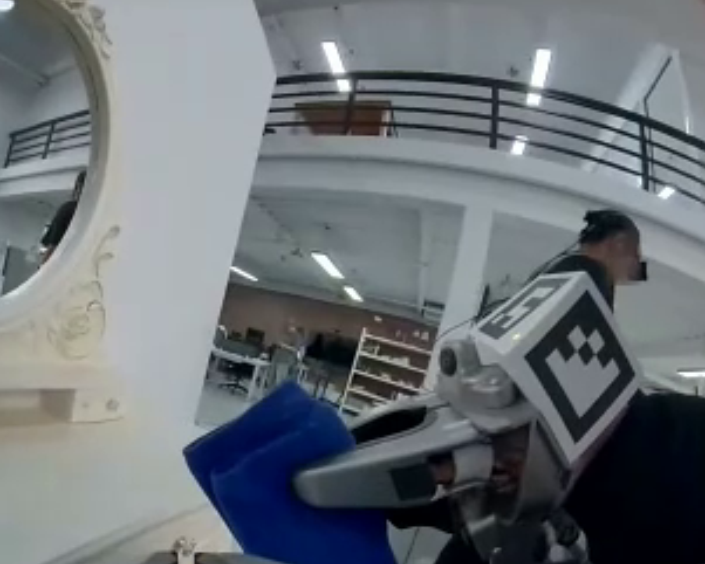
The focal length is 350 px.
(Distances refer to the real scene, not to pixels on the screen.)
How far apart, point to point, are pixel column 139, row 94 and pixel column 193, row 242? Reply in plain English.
My estimate is 0.43 metres.
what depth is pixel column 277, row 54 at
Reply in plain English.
5.14 metres.
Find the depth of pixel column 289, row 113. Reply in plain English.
3.79 metres, roughly.
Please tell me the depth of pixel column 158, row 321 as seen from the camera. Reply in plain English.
Maybe 0.84 metres.
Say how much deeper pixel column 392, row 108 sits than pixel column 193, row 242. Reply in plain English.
2.55 metres behind.
